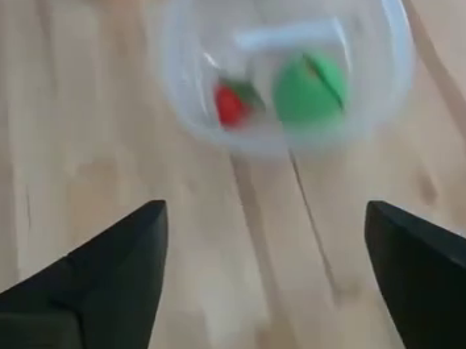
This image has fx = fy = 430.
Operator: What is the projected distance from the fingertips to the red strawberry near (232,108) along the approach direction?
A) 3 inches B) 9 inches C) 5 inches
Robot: B)
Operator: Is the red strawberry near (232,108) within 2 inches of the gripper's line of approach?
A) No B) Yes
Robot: B)
